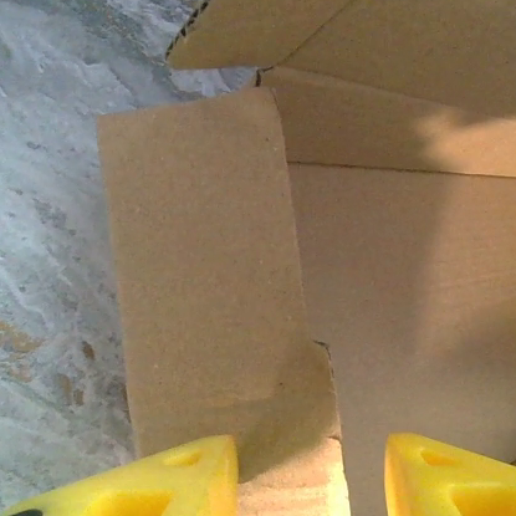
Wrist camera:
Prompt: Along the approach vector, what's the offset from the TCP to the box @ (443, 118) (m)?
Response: about 0.083 metres

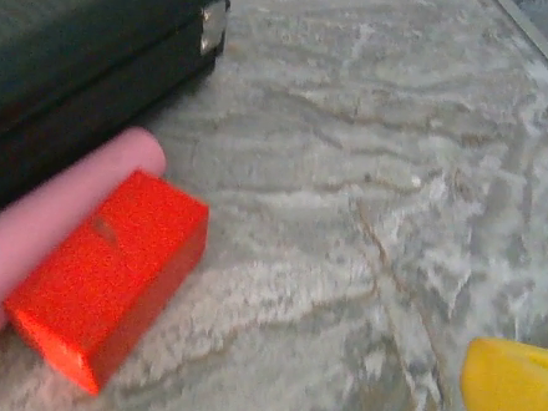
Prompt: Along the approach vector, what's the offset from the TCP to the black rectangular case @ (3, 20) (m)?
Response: about 0.084 metres

